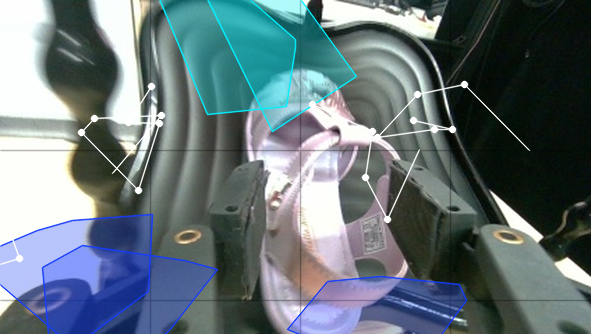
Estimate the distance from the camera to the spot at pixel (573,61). Around 0.507 m.
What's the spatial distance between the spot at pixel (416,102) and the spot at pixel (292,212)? Around 0.220 m.
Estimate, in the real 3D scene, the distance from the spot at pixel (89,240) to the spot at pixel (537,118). Around 0.695 m.
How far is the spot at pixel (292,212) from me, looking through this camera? Around 0.121 m.
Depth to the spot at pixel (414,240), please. Around 0.088 m.
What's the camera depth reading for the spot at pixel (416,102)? Around 0.289 m.
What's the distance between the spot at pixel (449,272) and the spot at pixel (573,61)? Around 0.640 m.
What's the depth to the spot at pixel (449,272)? Around 0.079 m.
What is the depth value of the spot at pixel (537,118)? Around 0.553 m.
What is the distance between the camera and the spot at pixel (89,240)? Around 0.097 m.
